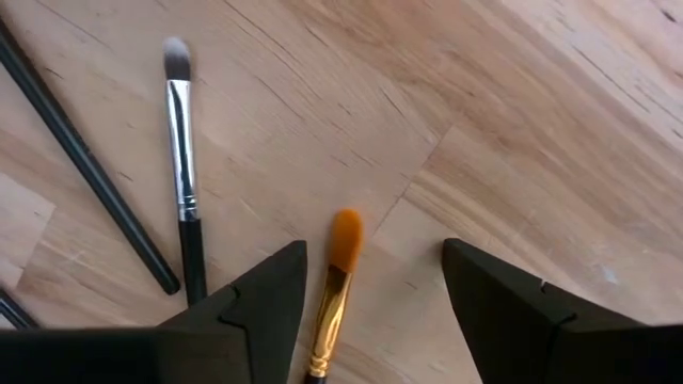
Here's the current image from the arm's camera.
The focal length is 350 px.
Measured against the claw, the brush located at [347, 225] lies left.
